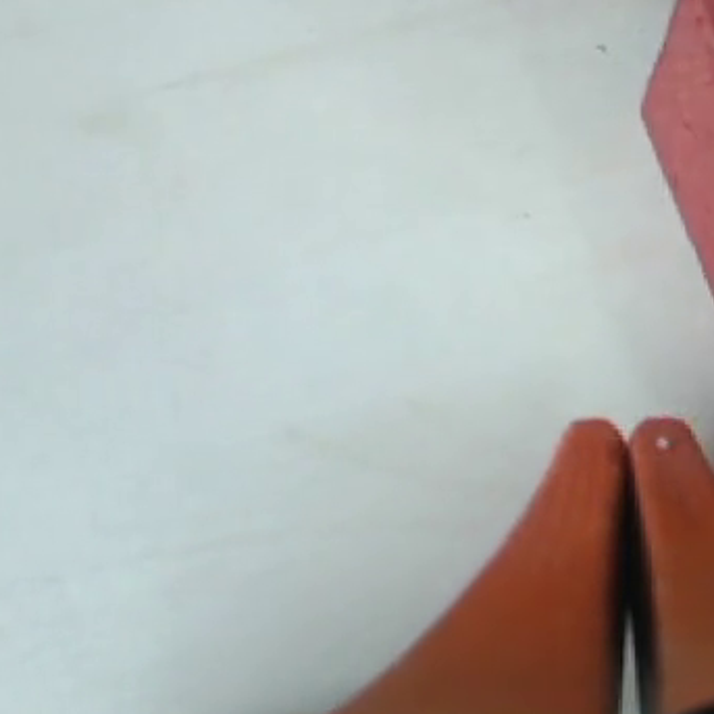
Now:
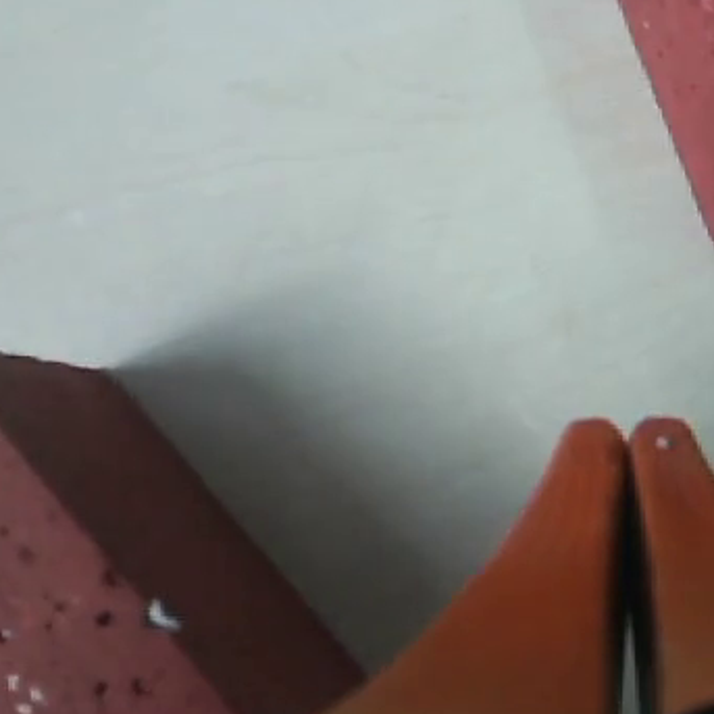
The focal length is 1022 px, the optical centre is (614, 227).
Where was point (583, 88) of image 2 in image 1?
hidden
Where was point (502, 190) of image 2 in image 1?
hidden
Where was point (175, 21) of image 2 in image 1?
[220, 345]
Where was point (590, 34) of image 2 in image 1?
[705, 400]
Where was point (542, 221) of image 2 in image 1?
hidden
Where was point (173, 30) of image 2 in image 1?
[216, 356]
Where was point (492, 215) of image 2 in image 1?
hidden
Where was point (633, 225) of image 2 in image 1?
out of view
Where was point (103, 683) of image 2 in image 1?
out of view
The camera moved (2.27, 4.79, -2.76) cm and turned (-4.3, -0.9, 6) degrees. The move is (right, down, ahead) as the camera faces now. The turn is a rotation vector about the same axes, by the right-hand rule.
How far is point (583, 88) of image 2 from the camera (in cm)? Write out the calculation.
In image 1: hidden, so can't triangulate
Depth by eye ≈ 18.3 cm
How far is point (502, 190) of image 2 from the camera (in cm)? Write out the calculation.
In image 1: hidden, so can't triangulate
Depth by eye ≈ 17.8 cm
